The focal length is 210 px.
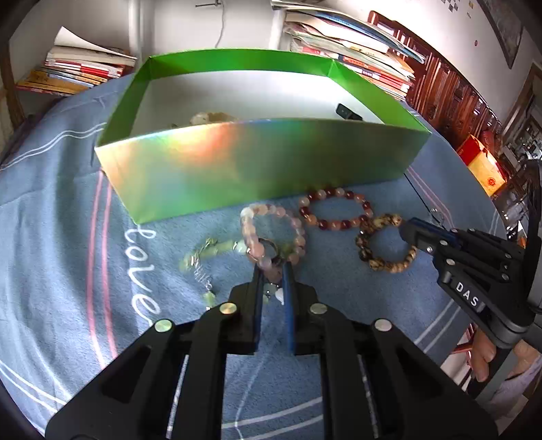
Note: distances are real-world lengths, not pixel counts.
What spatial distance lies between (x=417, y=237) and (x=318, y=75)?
277mm

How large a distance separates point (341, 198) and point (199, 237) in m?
0.124

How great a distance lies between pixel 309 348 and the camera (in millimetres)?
65

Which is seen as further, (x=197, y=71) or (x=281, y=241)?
(x=197, y=71)

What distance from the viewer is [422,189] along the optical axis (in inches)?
8.57

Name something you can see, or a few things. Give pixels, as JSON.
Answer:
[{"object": "pale green charm chain", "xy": [224, 247]}, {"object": "pink round-bead bracelet", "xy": [271, 230]}]

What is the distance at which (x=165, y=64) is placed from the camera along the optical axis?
0.186 metres

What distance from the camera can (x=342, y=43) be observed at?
0.930 ft

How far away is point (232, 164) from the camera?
11.9cm

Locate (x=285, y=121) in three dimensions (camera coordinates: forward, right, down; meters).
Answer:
(0.104, 0.008, -0.053)

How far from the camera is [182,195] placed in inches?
4.98

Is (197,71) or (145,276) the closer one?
(145,276)

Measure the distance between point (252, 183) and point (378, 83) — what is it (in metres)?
0.470

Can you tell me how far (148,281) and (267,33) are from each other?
62.7 centimetres

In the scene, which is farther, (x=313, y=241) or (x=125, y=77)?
(x=125, y=77)

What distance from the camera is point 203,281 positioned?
124mm

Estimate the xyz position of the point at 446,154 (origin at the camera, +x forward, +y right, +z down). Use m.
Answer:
(0.307, 0.362, -0.132)

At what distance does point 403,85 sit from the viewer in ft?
1.229
